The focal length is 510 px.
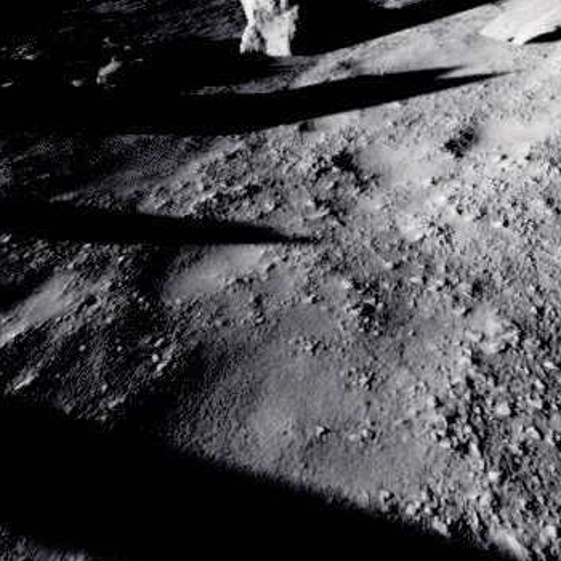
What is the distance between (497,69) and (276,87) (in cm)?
352

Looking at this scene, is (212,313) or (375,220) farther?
(375,220)

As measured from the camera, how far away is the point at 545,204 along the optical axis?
12.4 feet

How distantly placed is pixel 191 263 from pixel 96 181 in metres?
2.48

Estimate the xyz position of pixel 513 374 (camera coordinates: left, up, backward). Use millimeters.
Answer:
(-1100, -444, -2772)

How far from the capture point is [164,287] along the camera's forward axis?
3.64 meters

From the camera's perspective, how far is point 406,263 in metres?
3.65

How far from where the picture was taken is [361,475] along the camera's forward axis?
7.67ft

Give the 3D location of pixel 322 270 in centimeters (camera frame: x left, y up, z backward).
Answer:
(-27, 8, -366)

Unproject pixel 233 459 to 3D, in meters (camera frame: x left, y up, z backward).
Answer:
(0.24, -0.82, -2.42)

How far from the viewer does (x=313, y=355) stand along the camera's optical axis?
9.73ft

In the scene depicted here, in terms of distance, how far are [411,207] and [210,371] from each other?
2225 mm

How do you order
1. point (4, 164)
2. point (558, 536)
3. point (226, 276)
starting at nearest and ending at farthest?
point (558, 536)
point (226, 276)
point (4, 164)

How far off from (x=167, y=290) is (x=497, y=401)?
2.09m

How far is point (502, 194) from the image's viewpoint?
13.1ft

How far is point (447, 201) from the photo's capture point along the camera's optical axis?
4.14 meters

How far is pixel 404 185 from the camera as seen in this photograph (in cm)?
457

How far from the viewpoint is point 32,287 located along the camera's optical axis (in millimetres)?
3815

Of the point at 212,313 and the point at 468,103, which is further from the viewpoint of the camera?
the point at 468,103

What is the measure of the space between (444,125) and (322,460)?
4.04 meters

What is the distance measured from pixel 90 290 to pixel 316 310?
169cm

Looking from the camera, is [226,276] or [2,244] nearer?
[226,276]

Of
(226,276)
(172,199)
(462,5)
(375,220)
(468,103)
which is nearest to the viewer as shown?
(226,276)
